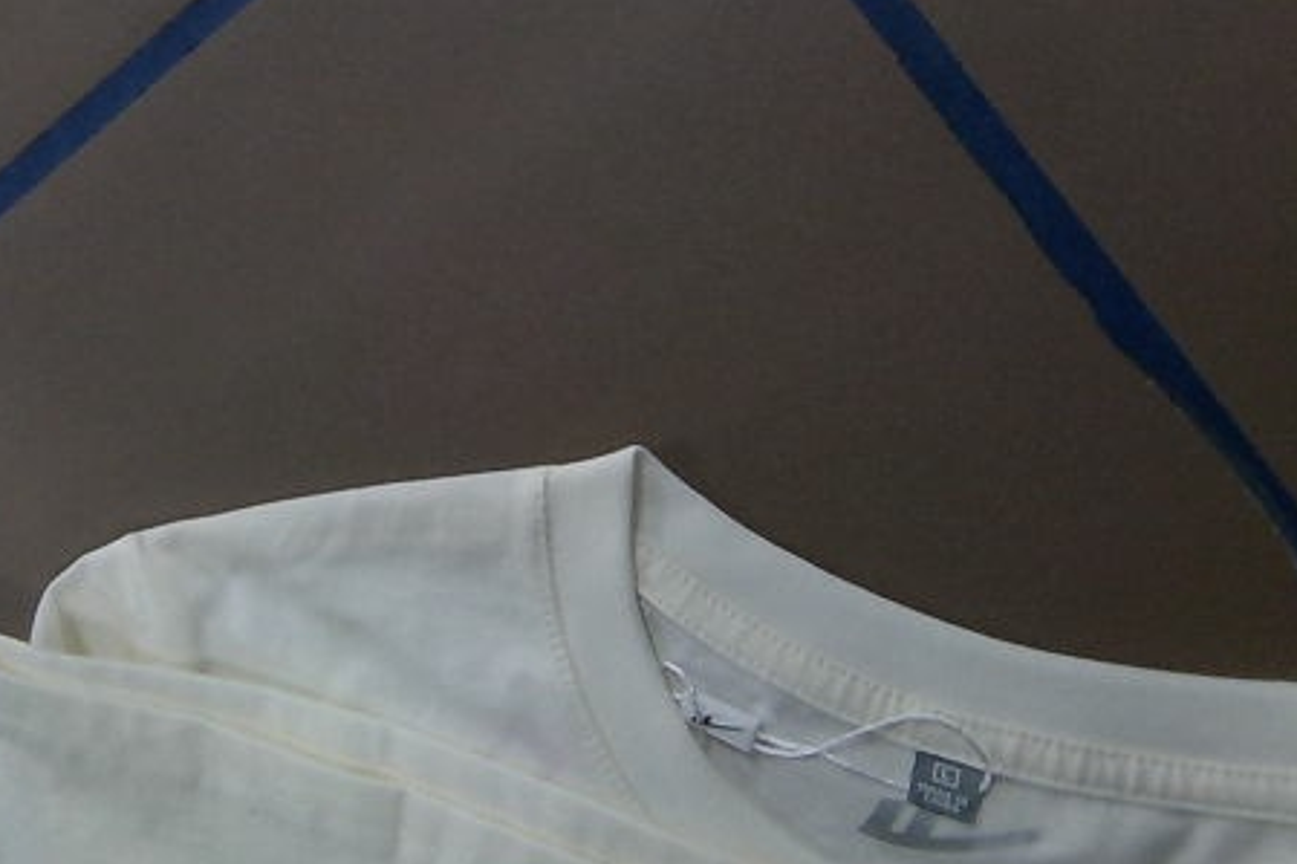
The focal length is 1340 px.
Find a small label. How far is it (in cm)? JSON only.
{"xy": [948, 790], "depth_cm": 29.1}
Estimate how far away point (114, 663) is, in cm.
34.5
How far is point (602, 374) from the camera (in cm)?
31.2
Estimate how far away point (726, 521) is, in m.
0.303
